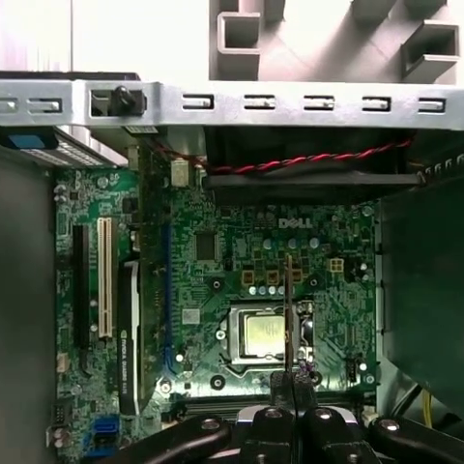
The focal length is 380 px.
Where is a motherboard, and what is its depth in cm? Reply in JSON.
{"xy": [176, 282], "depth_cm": 29.1}
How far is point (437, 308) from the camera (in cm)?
22.3
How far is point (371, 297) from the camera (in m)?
0.302
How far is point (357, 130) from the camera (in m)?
0.152
